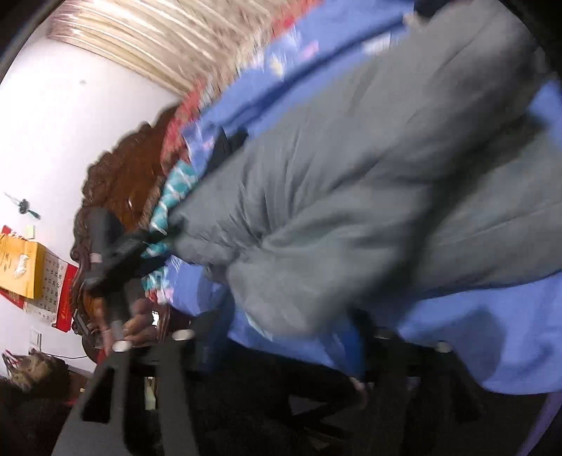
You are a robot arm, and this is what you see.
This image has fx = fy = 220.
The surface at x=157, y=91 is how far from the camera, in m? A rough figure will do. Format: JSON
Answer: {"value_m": 1.09}
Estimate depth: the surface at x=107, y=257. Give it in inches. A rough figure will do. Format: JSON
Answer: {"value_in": 7}
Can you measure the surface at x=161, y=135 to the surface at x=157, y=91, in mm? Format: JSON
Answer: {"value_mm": 443}
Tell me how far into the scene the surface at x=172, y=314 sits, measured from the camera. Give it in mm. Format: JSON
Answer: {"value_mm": 656}
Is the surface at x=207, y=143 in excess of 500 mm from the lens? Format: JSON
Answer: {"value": true}
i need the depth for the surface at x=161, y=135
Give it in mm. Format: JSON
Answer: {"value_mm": 1105}
